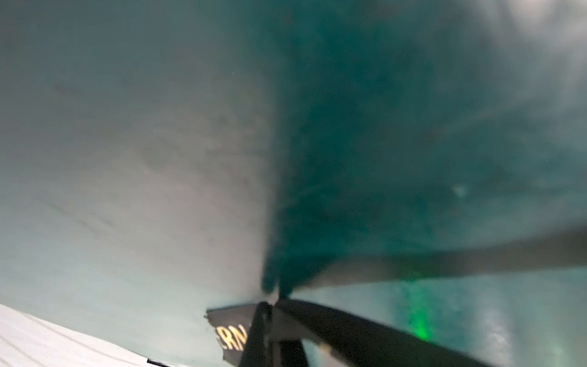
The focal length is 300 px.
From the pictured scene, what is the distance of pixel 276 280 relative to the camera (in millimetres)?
89

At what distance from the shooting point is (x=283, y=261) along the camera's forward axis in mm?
77

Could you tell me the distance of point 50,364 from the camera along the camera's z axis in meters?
0.293

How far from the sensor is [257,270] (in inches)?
3.36

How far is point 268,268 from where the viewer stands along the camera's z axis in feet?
0.270

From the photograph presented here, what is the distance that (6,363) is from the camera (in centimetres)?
26.6

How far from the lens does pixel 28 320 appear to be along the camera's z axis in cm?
27.6
